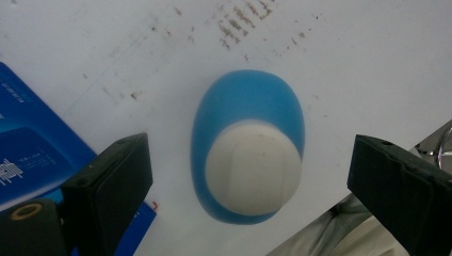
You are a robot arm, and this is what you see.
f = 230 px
What would you say the width of the white cap near [253, 165] is? Roughly is fine. Say it as you would aloud. Answer: three centimetres
